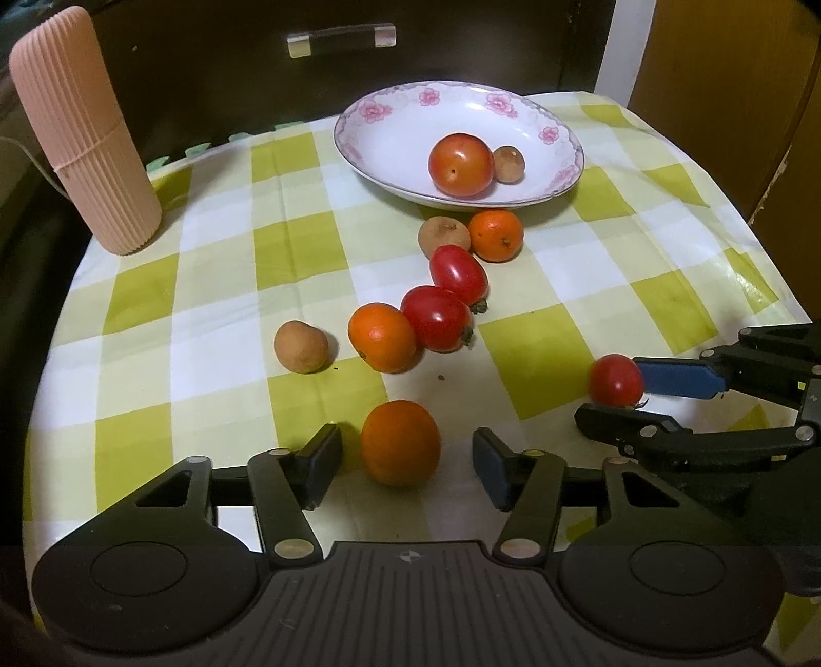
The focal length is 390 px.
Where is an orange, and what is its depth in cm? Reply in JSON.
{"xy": [400, 445], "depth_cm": 14.1}
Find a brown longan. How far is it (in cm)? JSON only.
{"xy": [508, 163], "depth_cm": 24.0}
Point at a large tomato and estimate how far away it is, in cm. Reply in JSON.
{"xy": [460, 165], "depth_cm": 22.1}
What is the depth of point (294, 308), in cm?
20.8
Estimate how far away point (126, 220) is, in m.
0.20
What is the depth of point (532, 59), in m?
0.30
